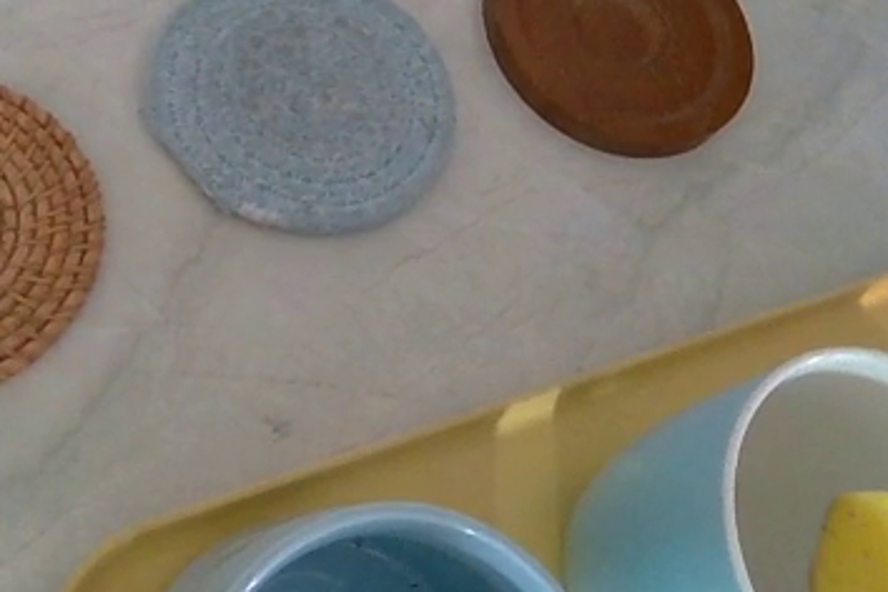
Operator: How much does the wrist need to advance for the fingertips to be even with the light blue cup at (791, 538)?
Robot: 5.4 inches
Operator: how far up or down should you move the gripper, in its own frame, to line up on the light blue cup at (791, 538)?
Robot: down: 5.5 inches
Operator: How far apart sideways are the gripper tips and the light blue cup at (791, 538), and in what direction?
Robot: right: 5.3 inches
